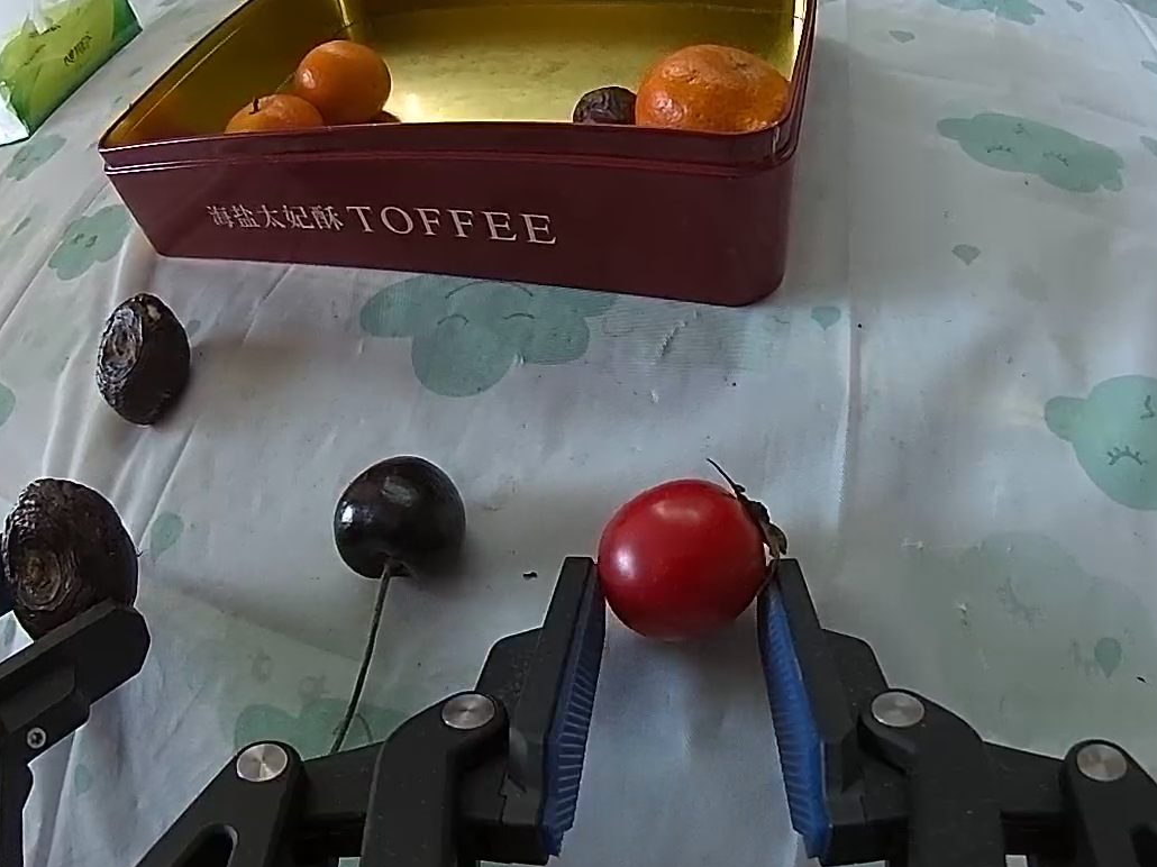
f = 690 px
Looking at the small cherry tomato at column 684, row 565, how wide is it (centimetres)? about 2.8 cm
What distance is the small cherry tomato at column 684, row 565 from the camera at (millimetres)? about 109 mm
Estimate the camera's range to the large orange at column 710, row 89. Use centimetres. about 15.3 cm
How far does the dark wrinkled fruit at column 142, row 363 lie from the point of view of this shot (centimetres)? about 15.1 cm
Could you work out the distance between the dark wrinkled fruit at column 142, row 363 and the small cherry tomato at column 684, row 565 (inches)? about 6.4 in
